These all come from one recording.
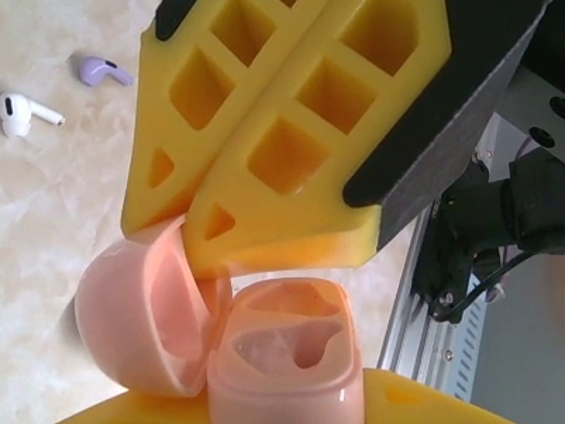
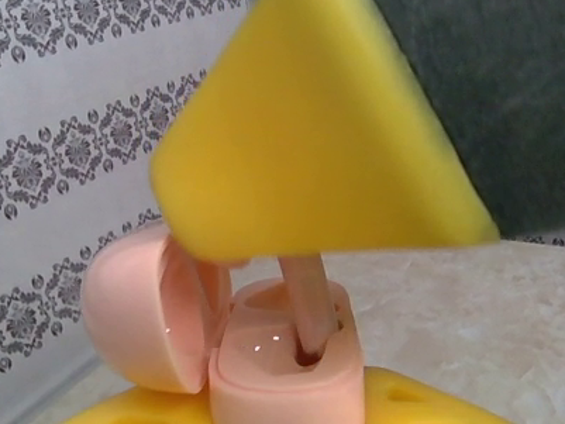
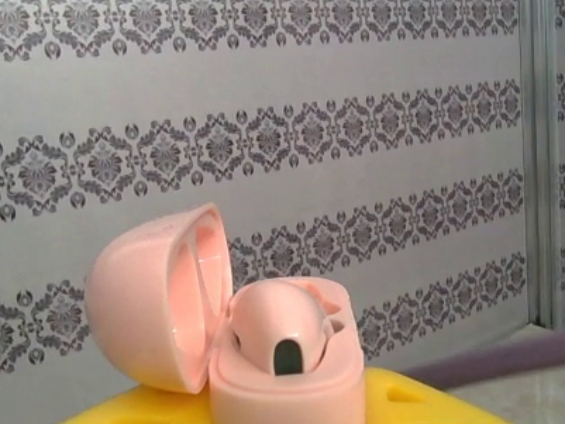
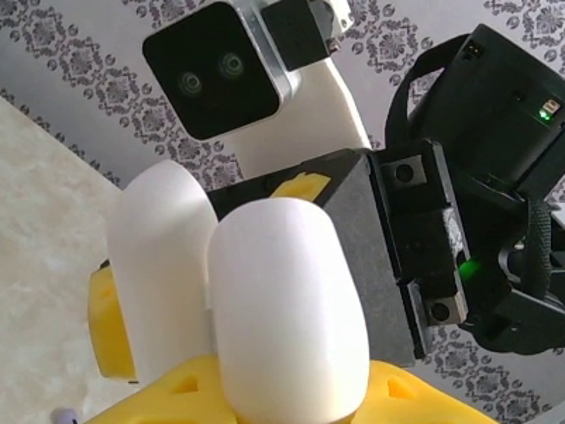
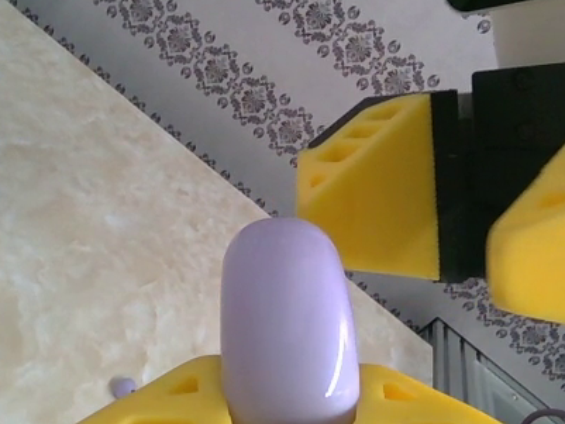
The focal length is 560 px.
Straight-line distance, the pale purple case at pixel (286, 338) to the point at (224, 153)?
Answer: 660 millimeters
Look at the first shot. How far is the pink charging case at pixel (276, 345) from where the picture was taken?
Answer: 78 millimeters
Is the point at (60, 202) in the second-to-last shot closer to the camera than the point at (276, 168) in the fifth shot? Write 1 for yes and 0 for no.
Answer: 1
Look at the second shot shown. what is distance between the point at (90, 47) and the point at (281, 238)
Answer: 572 millimeters
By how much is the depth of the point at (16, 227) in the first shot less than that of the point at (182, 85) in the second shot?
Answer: 412 millimeters
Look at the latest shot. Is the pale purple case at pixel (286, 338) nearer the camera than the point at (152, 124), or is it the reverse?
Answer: the pale purple case at pixel (286, 338)
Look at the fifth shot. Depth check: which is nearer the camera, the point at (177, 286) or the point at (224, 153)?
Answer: the point at (177, 286)
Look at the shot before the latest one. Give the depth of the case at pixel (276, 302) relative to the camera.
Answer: 75 millimeters
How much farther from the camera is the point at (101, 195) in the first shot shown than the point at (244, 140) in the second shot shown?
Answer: 245 millimeters
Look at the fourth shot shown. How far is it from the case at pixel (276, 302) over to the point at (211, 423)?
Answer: 17 millimeters
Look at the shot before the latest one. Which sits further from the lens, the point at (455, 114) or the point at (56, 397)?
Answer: the point at (56, 397)
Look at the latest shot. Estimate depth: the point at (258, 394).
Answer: 73 millimeters
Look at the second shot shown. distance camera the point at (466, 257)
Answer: 643 millimeters
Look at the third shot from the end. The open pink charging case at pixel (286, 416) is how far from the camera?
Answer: 64 millimeters
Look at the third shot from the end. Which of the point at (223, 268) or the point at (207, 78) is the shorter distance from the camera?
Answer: the point at (223, 268)
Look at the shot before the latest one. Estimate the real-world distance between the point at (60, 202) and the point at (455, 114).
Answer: 480 millimeters
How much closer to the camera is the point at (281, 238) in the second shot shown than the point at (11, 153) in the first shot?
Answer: 213 millimeters
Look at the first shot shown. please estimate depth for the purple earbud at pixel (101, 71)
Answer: 308 millimeters
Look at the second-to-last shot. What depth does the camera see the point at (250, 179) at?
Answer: 196 millimeters
